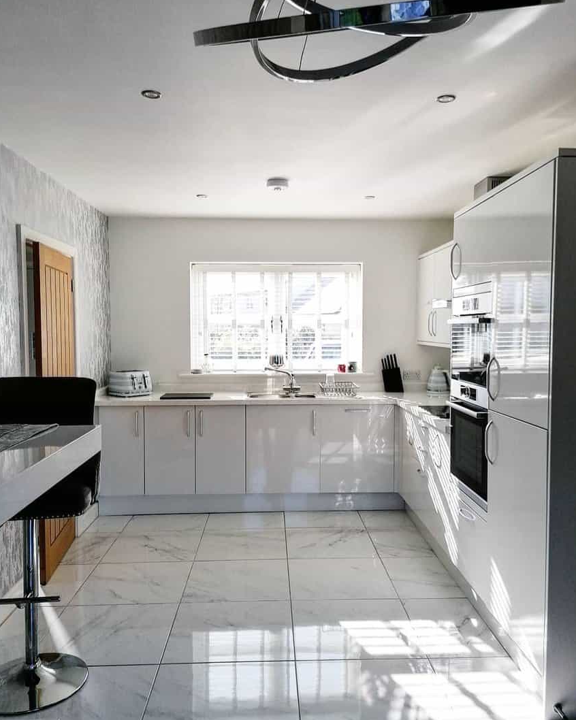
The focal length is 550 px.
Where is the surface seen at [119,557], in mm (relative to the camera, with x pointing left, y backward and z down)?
(1085, -3553, 1274)

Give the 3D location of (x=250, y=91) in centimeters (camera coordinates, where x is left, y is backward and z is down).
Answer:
(15, -228, -110)

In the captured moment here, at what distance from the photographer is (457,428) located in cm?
290

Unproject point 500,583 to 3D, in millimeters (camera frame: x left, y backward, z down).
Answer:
(-926, -2388, 974)

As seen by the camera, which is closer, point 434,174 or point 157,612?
point 157,612

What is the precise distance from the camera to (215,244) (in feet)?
16.2

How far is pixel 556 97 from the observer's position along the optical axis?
2.33 m

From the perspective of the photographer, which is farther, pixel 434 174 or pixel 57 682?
pixel 434 174

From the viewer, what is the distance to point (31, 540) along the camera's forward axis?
2216 mm

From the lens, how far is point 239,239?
495cm

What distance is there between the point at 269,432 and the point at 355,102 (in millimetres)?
2621

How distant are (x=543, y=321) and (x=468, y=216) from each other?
3.27 feet

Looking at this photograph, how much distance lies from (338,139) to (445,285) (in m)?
1.78

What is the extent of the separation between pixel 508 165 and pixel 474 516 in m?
2.08

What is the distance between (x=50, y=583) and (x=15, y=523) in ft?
1.56

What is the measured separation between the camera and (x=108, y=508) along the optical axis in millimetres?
4402

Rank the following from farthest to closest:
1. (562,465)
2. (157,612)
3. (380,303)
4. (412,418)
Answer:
(380,303), (412,418), (157,612), (562,465)

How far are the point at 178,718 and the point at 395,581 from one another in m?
1.56

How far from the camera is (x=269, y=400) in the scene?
4323mm

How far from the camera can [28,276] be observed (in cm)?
348

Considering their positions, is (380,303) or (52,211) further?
(380,303)

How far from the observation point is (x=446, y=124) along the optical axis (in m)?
2.63

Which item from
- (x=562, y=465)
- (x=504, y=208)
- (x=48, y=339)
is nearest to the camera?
(x=562, y=465)
